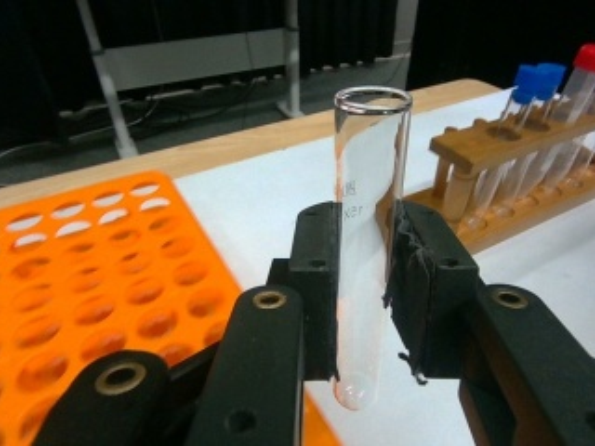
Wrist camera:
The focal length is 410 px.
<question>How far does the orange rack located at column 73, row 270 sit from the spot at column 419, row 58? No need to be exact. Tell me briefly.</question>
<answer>Somewhere around 1478 millimetres.</answer>
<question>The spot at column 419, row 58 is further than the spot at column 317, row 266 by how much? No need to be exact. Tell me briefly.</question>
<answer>Just about 1353 millimetres.</answer>
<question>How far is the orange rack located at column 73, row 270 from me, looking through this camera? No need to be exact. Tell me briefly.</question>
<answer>211 millimetres.</answer>
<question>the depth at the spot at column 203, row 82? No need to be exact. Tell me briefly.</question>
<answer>2149 millimetres.</answer>
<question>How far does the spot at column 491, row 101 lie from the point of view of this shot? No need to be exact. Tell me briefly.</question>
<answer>I'd say 510 millimetres.</answer>
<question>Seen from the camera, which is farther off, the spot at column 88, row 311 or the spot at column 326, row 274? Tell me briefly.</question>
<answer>The spot at column 88, row 311 is more distant.</answer>
